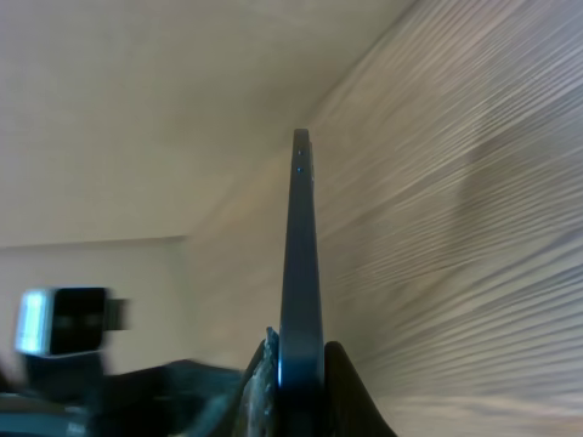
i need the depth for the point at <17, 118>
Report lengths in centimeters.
Approximately 42.6 centimeters
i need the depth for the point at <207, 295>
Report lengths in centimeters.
Approximately 89.9 centimeters
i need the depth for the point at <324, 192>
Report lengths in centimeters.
Approximately 52.4 centimeters
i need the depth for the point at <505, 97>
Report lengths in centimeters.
Approximately 31.6 centimeters
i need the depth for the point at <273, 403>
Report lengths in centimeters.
Approximately 6.5 centimeters
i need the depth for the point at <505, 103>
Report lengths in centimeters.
Approximately 31.7 centimeters
